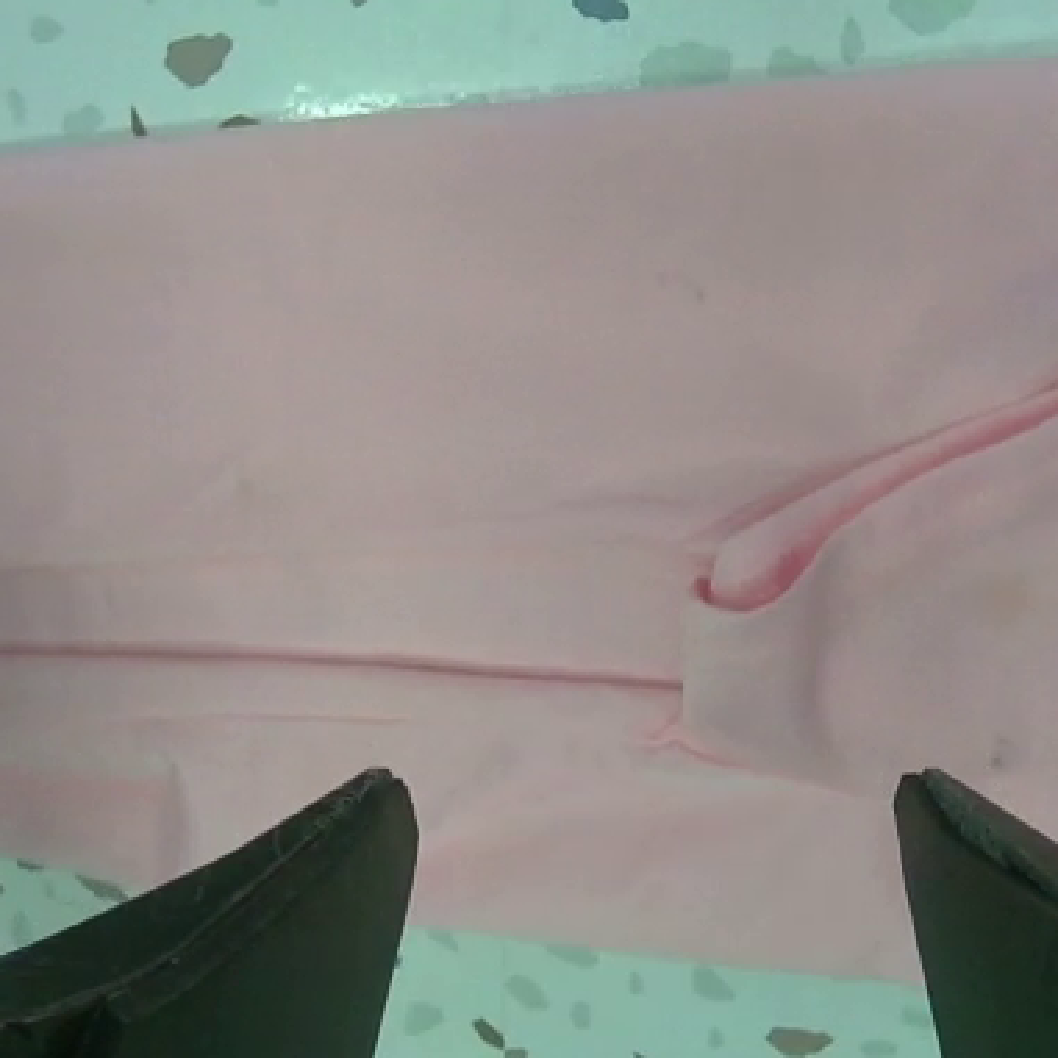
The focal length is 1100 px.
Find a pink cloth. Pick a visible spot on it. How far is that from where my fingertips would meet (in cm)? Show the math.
Where the fingertips would meet: at (650, 784), depth ≈ 14.9 cm
Pink cloth: at (648, 470), depth ≈ 29.3 cm
Ahead = object depth - fingertip depth = 29.3 - 14.9 = 14.4 cm
Right of the fingertips ≈ -0.2 cm
Down from the fingertips ≈ -6.7 cm
Total distance = √(ahead² + right² + down²) = √(14.4² + (-0.2)² + (-6.7)²) = 15.9 cm
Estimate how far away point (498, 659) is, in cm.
32.7
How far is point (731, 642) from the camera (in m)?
0.295
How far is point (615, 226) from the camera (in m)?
0.271
